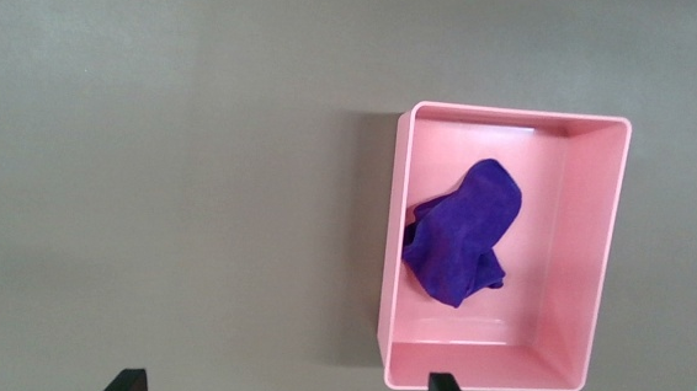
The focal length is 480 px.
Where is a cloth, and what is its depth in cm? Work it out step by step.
Pixel: (463, 230)
Opposite edges: (416, 277), (521, 200)
Span in pixels = sqrt((521 - 416)**2 + (277 - 200)**2) = 130 px
Physical span ~ 16.3 cm
Distance from the camera = focal length * physical span / span in pixels = 480 * 16.3 / 130 = 60.2 cm
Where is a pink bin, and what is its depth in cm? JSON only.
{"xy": [488, 378], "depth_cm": 56.6}
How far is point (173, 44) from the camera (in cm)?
54.9
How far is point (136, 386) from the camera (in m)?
0.140
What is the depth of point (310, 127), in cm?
57.8
